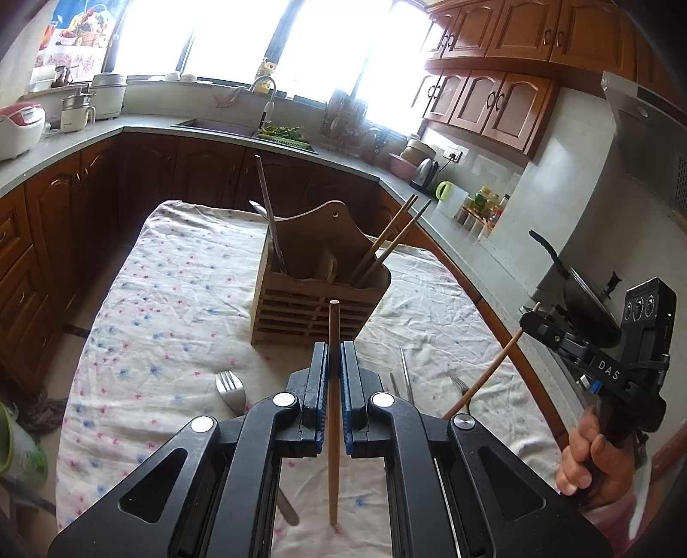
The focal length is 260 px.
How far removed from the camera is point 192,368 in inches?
10.33

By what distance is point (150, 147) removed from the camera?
3.162 feet

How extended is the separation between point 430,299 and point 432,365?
21.0cm

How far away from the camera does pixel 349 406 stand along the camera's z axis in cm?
7.9

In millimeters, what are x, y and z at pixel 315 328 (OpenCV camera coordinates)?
(-18, 58, 332)

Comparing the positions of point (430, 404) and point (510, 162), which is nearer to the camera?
point (430, 404)

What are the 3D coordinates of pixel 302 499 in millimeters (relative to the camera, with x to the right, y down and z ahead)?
(-27, 211, 191)

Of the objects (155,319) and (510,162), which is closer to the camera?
(155,319)

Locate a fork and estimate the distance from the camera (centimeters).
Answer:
[229,388], 25.5 centimeters

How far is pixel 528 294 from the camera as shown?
76.7 cm

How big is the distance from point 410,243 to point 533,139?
2.355 ft

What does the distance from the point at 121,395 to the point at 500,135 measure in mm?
1415

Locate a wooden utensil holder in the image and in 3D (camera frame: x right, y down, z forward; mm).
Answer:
(317, 296), at (-14, 16, 295)

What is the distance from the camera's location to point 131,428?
0.176 m

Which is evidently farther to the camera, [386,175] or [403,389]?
[386,175]

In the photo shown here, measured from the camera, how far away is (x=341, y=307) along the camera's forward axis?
1.034 ft

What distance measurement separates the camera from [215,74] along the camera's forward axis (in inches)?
52.05

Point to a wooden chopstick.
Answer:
[333, 407]

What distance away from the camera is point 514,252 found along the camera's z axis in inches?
33.91

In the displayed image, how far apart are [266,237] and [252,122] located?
1578 mm
